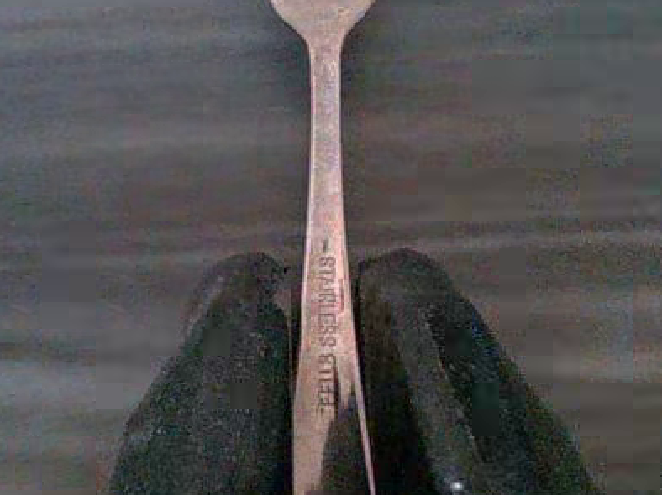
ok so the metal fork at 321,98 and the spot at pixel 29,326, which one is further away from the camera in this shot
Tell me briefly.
Probably the metal fork at 321,98.
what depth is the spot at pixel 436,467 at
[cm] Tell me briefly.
6.2 cm or so.
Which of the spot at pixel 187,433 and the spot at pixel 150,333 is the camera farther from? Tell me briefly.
Looks like the spot at pixel 150,333.
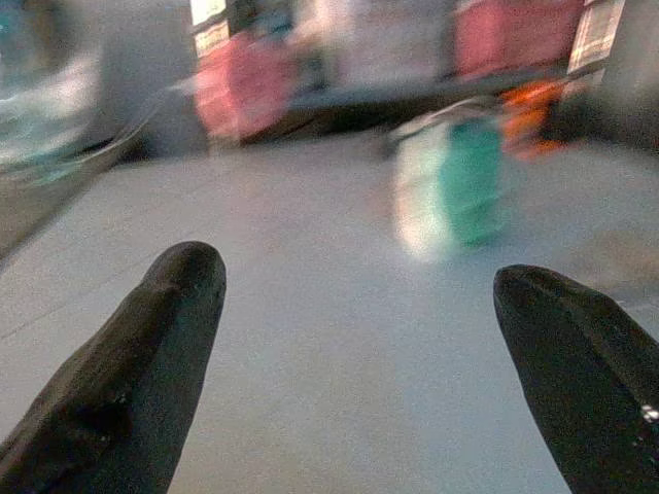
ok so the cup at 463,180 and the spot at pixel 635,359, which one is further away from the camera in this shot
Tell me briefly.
Probably the cup at 463,180.
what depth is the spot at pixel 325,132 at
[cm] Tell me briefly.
83.1 cm or so.
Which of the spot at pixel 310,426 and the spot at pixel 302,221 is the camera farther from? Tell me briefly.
Looks like the spot at pixel 302,221.
